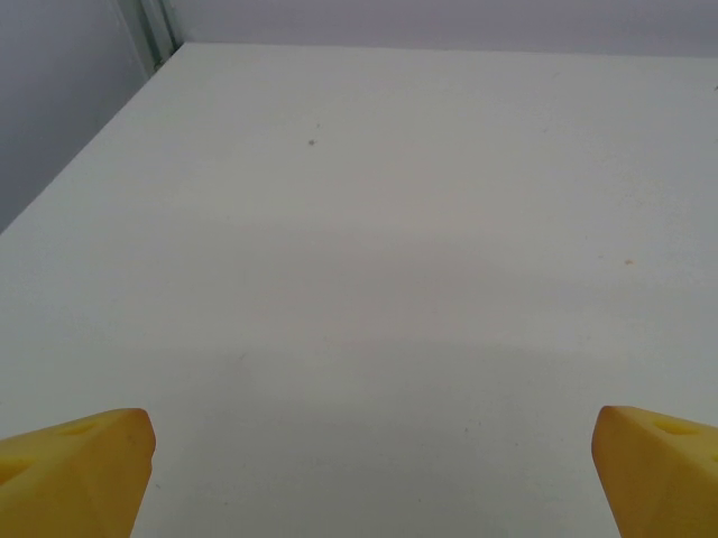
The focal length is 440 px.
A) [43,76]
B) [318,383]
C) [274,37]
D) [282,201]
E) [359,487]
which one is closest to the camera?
[359,487]

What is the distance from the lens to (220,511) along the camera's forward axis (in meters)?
0.146

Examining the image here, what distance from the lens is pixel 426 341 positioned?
0.621ft

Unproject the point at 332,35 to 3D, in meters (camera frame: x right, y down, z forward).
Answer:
(-0.020, -0.208, 0.388)

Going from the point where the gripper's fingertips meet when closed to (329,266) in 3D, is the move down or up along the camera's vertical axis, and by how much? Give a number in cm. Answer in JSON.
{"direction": "up", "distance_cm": 3.6}

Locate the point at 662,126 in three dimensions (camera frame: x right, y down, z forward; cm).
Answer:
(21.4, -10.0, 30.3)

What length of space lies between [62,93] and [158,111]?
0.096 m

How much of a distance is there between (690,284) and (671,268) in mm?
11

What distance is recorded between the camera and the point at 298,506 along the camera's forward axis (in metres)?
0.147

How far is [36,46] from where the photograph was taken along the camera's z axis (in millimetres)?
335

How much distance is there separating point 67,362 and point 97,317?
2.3 cm

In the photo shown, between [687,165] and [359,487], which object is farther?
[687,165]

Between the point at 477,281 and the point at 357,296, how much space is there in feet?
0.191

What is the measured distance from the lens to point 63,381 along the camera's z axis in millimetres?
179

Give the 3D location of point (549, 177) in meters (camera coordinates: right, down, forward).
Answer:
(0.118, -0.055, 0.266)

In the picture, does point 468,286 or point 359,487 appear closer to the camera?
point 359,487

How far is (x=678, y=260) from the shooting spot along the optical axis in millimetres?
219

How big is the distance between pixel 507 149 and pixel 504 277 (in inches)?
4.44

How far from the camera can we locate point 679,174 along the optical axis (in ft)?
0.875

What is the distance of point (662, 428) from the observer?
0.078 m

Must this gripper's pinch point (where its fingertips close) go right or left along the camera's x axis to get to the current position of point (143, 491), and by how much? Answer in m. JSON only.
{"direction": "left", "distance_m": 0.047}

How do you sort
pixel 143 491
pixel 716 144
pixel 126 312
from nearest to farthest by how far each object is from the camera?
pixel 143 491
pixel 126 312
pixel 716 144

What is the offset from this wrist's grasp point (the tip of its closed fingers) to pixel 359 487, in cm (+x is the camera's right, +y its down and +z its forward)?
(0.0, 4.1, 5.8)

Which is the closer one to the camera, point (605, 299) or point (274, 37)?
point (605, 299)

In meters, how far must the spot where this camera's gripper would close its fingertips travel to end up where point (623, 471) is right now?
0.050

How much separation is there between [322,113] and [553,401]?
0.243 m

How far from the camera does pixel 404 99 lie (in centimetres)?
33.3
